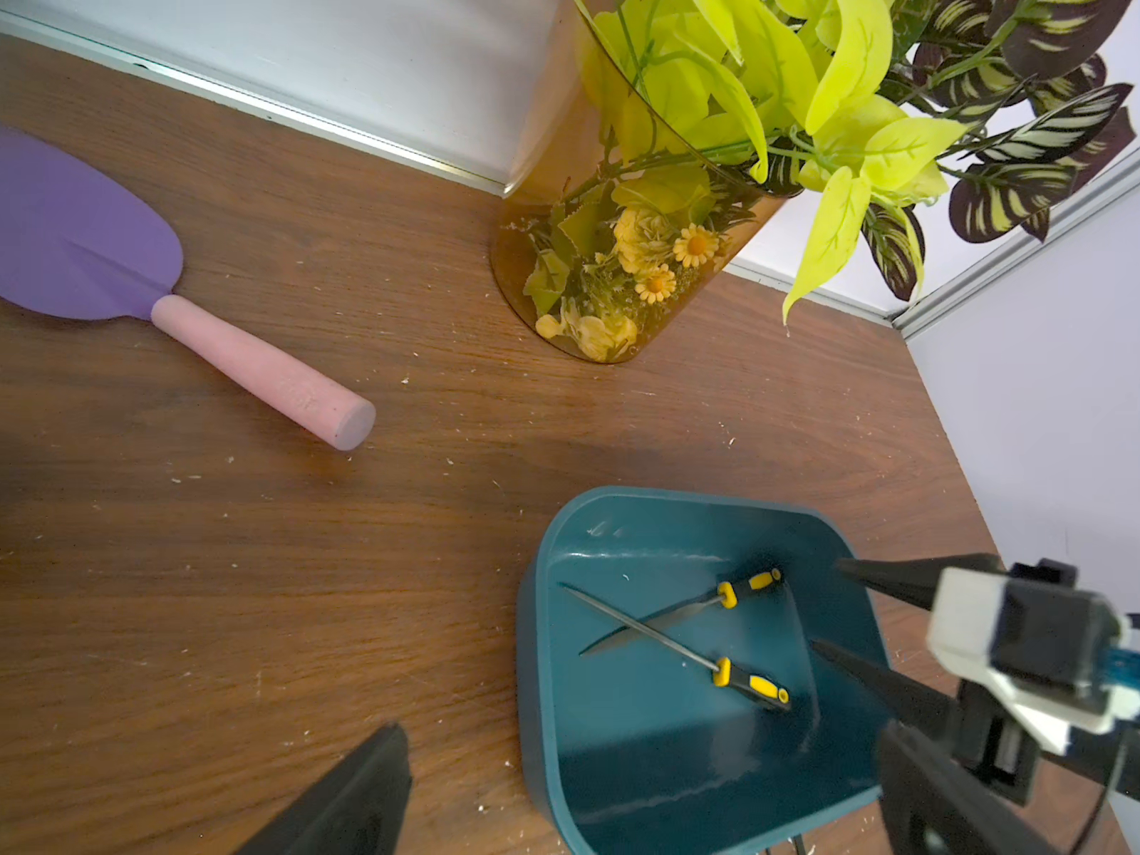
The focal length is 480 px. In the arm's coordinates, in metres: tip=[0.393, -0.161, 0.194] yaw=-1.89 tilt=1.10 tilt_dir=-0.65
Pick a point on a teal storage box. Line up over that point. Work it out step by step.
Teal storage box: at (662, 767)
Where the gripper would land: (436, 758)
Error right in the picture: about 0.126 m
Error up in the picture: about -0.004 m
Picture right, in the arm's axes = (cos(yaw), sin(yaw)) = (cos(-1.89), sin(-1.89)) = (-0.314, -0.949)
Picture up, in the arm's axes = (-sin(yaw), cos(yaw)) = (0.949, -0.314)
Move = error right * picture right + error up * picture up = 0.126 * (-0.314, -0.949) + (-0.004) * (0.949, -0.314) = (-0.043, -0.118) m
Goal = tip + move = (0.393, -0.161) + (-0.043, -0.118) = (0.350, -0.279) m
Distance to move = sqrt((-0.043)^2 + (-0.118)^2) = 0.126 m
Lined up already (within 0.02 m)? 0.126 >= 0.02, so no
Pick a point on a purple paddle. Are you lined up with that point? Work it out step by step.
Purple paddle: at (83, 274)
Where the gripper would land: (436, 758)
Error right in the picture: about -0.192 m
Error up in the picture: about 0.177 m
Picture right, in the arm's axes = (cos(yaw), sin(yaw)) = (cos(-1.89), sin(-1.89)) = (-0.314, -0.949)
Picture up, in the arm's axes = (-sin(yaw), cos(yaw)) = (0.949, -0.314)
Move = error right * picture right + error up * picture up = -0.192 * (-0.314, -0.949) + 0.177 * (0.949, -0.314) = (0.228, 0.127) m
Goal = tip + move = (0.393, -0.161) + (0.228, 0.127) = (0.621, -0.034) m
Distance to move = sqrt(0.228^2 + 0.127^2) = 0.261 m
Lined up (within 0.02 m)? 0.261 >= 0.02, so no
